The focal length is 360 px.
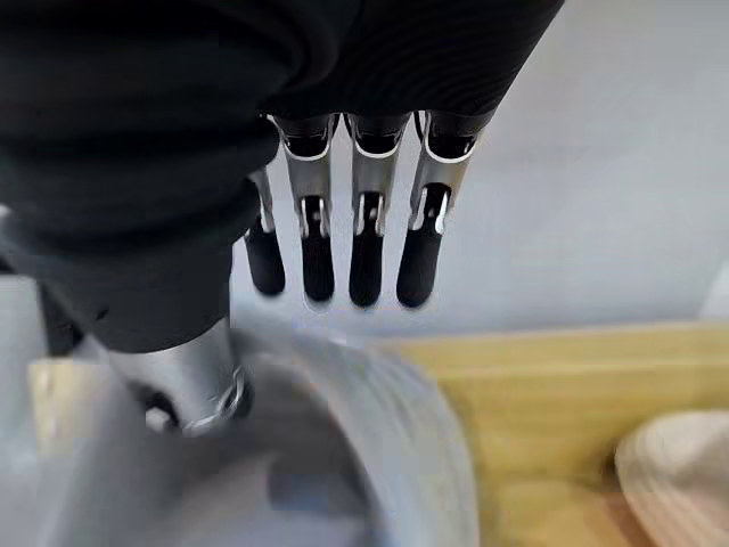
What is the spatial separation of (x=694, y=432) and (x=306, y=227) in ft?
0.647

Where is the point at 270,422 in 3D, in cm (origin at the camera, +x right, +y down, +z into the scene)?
(-3.3, 5.6, 15.4)

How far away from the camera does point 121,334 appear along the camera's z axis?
0.073m

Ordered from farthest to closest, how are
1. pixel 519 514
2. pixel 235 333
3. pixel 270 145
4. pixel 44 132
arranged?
pixel 519 514 → pixel 235 333 → pixel 270 145 → pixel 44 132

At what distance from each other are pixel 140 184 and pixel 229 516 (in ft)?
0.453

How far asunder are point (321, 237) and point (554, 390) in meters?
0.147

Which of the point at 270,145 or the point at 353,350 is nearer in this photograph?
the point at 270,145

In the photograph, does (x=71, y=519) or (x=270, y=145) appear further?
(x=71, y=519)

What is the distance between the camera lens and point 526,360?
0.190 metres

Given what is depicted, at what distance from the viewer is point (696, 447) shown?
0.158m

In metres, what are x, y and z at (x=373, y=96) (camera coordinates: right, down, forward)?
(0.005, -0.040, 0.074)

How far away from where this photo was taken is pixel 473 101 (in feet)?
0.263

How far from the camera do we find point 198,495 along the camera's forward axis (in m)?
0.146

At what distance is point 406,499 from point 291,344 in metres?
0.069

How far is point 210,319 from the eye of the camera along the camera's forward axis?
3.30 inches

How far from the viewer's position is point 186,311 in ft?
0.246

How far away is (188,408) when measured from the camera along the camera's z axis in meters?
0.100
